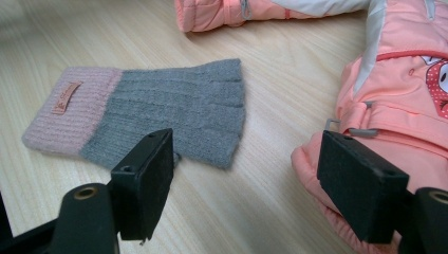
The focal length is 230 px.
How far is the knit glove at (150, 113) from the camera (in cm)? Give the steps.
True size ≈ 15.7 cm
Edge pixels: (37, 113), (244, 113)
Size in the image = 244 - 37 = 207 px
Distance from the camera = focal length · true size / size in the image = 230 · 15.7 / 207 = 17.4 cm
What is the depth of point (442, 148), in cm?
10.1
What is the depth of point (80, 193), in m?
0.06
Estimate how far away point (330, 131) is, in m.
0.09
